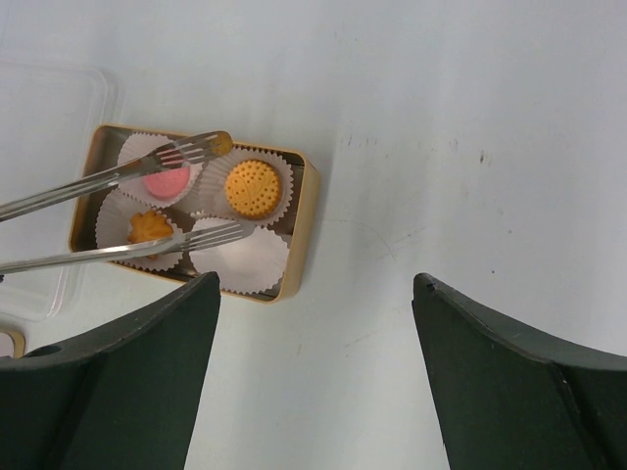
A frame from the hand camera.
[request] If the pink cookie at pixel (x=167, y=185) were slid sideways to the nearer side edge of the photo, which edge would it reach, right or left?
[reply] Left.
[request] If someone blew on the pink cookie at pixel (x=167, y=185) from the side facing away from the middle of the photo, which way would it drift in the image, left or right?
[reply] Right.
